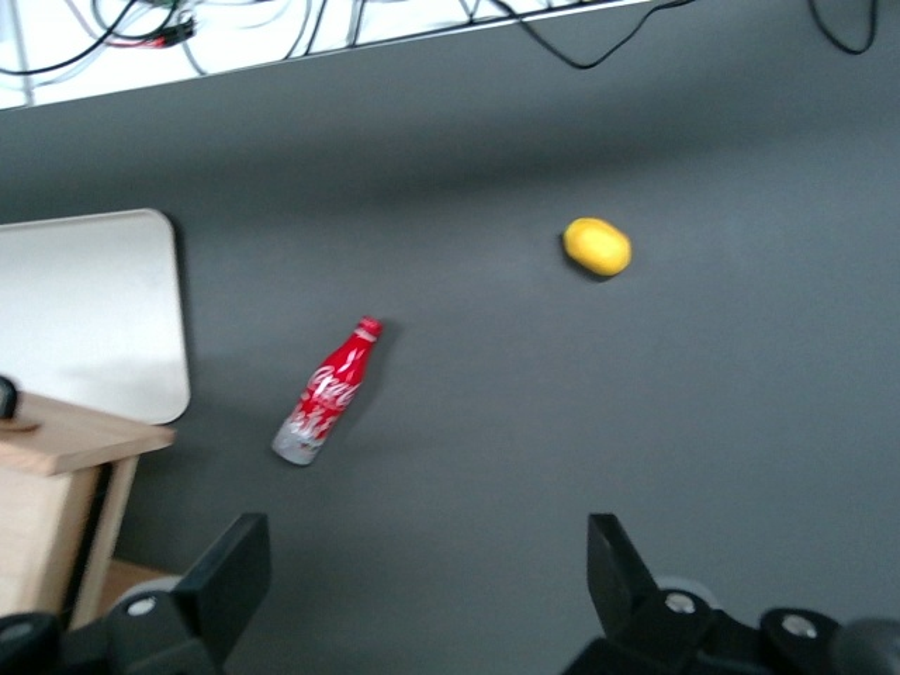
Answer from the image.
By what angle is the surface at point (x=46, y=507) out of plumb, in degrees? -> 84
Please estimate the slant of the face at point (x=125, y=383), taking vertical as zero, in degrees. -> 90
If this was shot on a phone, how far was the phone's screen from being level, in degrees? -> 2
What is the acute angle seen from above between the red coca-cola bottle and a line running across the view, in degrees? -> 57
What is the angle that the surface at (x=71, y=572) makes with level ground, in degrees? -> 81
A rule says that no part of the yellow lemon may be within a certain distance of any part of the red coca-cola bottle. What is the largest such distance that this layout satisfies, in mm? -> 239
